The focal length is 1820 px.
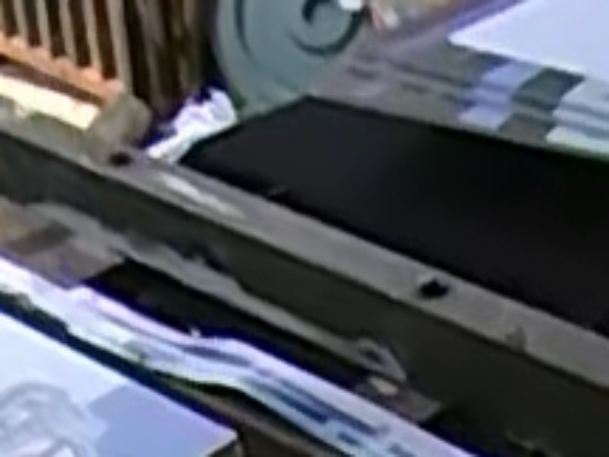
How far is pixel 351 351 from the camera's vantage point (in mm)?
1117

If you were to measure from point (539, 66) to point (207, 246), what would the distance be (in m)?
0.264

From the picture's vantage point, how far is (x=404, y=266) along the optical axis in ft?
3.419

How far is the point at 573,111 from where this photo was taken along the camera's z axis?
1192mm

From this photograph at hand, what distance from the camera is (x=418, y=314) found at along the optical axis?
1030 mm

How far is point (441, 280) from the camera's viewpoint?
1.029 metres

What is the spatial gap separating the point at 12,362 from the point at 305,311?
10.52 inches

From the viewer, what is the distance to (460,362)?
1017mm

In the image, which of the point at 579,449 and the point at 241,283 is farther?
the point at 241,283

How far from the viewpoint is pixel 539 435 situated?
972 millimetres

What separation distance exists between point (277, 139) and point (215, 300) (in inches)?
5.59

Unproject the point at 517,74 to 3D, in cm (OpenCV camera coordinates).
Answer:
(14.5, -10.5, 123.0)

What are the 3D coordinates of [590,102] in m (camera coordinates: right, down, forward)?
(0.190, -0.084, 1.198)

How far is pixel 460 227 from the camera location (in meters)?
1.157

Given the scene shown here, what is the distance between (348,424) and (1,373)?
0.172 m

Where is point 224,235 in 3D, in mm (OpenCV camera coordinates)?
(-49, 4, 1134)

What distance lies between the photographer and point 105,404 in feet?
2.867

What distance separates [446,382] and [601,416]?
0.113 metres

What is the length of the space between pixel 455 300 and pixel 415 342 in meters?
0.037
